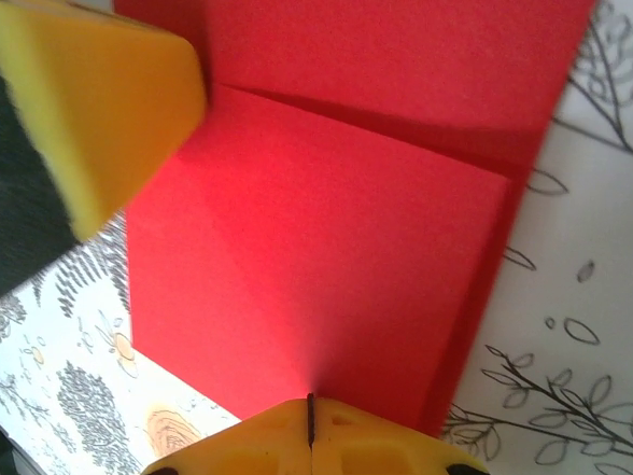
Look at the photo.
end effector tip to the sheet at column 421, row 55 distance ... 7 centimetres
